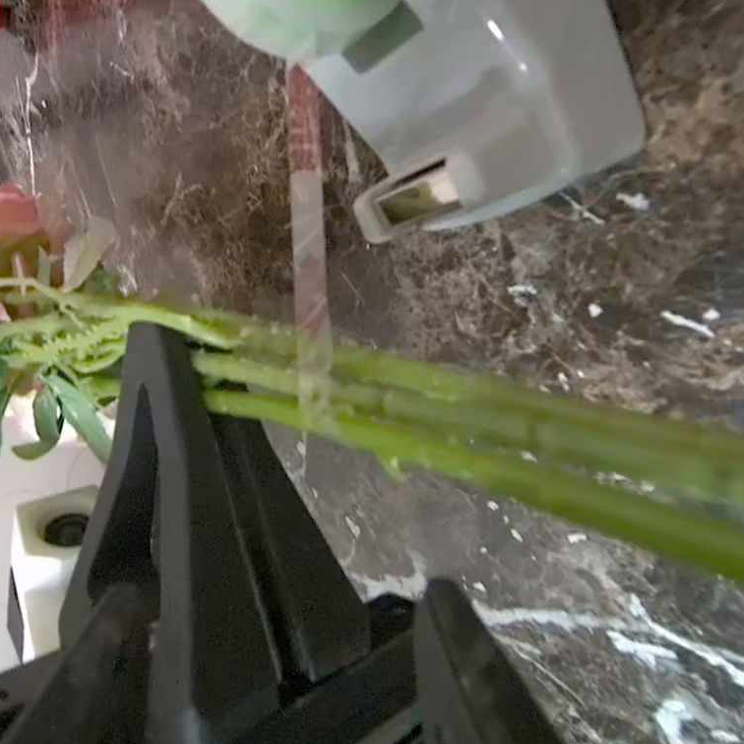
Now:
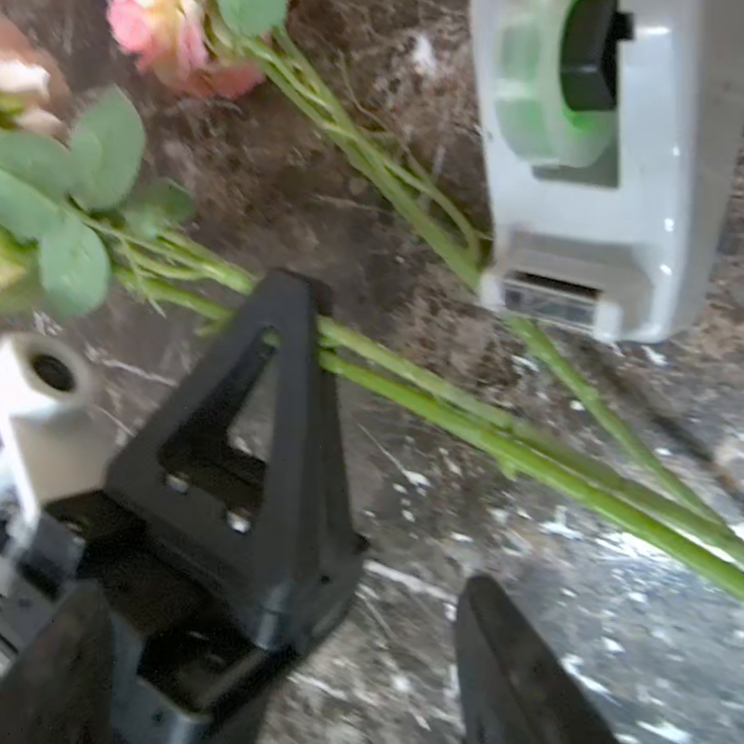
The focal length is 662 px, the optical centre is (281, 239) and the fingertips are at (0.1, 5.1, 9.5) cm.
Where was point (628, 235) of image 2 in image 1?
[477, 71]
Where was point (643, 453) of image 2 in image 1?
[689, 331]
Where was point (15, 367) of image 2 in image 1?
[20, 541]
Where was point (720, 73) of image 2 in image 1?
out of view
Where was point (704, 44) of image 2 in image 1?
out of view
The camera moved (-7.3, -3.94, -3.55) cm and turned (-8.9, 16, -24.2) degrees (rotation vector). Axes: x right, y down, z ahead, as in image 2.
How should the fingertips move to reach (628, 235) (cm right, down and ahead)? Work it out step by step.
In image 1: (477, 71)
Lens distortion: small
Without the rotation = (477, 71) rotated by (8.9, -16, 24.2) degrees = (367, 29)
Parallax in x = 367 - 628 = -261 px
Pixels from centre = 367 - 281 = 86 px
Depth = (focal length * move right - pixels from centre * move ahead) / parallax = (662 * (-7.3) - 86 * (-3.55)) / (-261) = (-4832.6 - (-305.3)) / (-261) = -4527.3 / (-261) = 17.3 cm
Right of the camera = (x - centre x) * depth / focal length = (628 - 281) * 17.3 / 662 = 9.1 cm
Down from the camera = (y - centre y) * depth / focal length = (235 - 239) * 17.3 / 662 = -0.1 cm
From the fingertips = (right, down, depth) - fingertips = (9.1, -0.1, 17.3) - (0.1, 5.1, 9.5) = (9.0, -5.2, 7.8) cm
Between the fingers? no
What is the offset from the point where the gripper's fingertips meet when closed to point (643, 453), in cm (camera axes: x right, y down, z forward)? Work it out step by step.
In image 1: (689, 331)
Lens distortion: small
Without the rotation = (689, 331) rotated by (8.9, -16, 24.2) degrees = (423, 328)
Parallax in x = 423 - 643 = -220 px
Pixels from centre = 423 - 281 = 142 px
Depth = (focal length * move right - pixels from centre * move ahead) / parallax = (662 * (-7.3) - 142 * (-3.55)) / (-220) = (-4832.6 - (-504.1)) / (-220) = -4328.5 / (-220) = 19.7 cm
Right of the camera ≈ 10.8 cm
Down from the camera ≈ 5.9 cm
From the fingertips = (right, down, depth) - fingertips = (10.8, 5.9, 19.7) - (0.1, 5.1, 9.5) = (10.7, 0.8, 10.2) cm
Between the fingers? no
